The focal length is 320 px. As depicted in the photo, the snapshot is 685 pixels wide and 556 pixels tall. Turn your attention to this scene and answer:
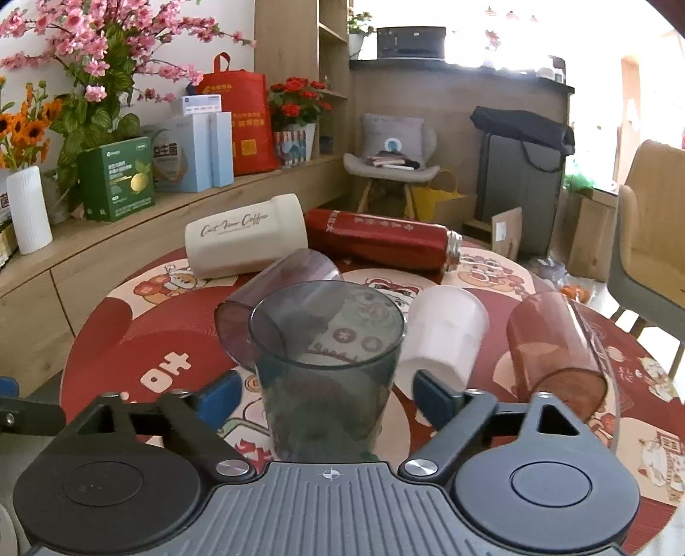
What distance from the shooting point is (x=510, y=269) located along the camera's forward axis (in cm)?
41.8

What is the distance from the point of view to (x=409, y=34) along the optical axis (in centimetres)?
137.8

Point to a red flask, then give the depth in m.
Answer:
(381, 242), 0.373 m

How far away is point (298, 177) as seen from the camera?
4.310ft

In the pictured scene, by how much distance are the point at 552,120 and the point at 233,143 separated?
62.03 inches

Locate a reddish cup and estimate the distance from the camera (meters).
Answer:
(557, 347), 0.167 meters

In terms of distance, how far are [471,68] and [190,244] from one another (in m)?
1.84

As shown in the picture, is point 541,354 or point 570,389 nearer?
point 570,389

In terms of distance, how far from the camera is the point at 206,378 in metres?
0.22

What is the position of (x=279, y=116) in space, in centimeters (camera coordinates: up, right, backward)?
(77.4, -21.5, -118.9)

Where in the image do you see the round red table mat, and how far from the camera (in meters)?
(111,342), 0.251 meters

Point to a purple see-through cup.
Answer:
(274,291)

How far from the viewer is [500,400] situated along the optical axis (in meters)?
0.20

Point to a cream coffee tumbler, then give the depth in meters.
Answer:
[244,244], 0.334 meters

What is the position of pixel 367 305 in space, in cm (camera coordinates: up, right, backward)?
(-0.3, 1.7, -14.6)

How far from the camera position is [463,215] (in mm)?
1483

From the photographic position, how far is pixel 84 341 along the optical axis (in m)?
0.25

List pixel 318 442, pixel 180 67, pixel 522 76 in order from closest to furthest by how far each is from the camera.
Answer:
pixel 318 442
pixel 180 67
pixel 522 76

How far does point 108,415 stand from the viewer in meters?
0.07

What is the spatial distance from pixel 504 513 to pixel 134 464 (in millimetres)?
71

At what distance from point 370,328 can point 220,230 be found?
0.25 m

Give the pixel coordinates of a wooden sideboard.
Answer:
(64, 257)

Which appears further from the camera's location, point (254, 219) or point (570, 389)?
point (254, 219)
